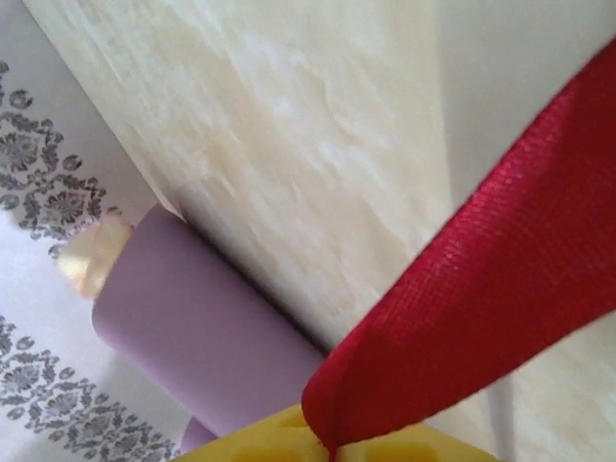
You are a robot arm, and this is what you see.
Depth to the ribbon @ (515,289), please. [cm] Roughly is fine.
Around 6 cm.
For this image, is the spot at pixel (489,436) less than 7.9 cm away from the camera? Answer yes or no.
No.
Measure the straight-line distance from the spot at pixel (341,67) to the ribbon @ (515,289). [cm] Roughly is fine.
Around 6 cm.
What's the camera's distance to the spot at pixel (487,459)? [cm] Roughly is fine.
Around 6 cm.
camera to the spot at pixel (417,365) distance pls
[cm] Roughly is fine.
Around 7 cm.
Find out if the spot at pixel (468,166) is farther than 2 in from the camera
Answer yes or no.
Yes.
